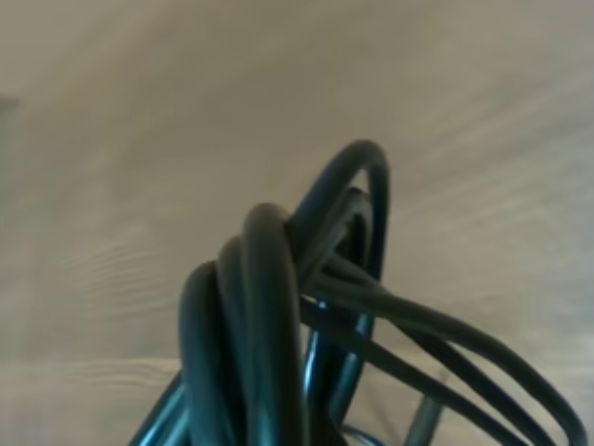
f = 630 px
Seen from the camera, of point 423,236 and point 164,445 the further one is point 423,236.
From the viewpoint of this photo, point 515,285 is 290 mm away.
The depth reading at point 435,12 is 347 mm.
